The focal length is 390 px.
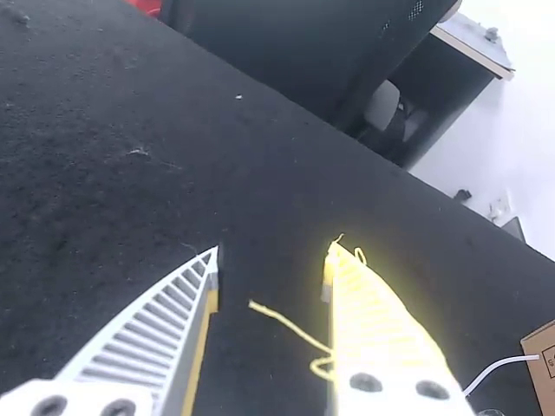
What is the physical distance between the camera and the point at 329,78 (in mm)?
721

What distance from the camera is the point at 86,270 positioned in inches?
8.30

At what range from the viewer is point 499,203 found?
1585 mm

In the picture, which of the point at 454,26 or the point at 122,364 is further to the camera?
the point at 454,26

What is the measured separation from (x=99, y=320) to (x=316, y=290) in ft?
0.454

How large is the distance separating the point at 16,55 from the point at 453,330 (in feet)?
1.314

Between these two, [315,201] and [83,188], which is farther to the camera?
[315,201]

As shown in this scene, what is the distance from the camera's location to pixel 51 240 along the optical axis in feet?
0.703

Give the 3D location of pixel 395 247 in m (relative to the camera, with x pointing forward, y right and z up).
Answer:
(0.341, 0.111, -0.039)

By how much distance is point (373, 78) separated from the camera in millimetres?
709

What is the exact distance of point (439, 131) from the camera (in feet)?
5.620

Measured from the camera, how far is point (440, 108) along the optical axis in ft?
5.448

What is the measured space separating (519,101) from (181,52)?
1553 mm

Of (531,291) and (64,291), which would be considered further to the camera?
(531,291)

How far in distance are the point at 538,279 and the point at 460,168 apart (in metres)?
1.459

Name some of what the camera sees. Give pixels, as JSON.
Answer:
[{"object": "loose yellow thread", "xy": [287, 323]}]

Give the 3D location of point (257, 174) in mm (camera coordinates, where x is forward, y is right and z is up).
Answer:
(325, -8, 23)

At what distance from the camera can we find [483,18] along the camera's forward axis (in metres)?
1.724
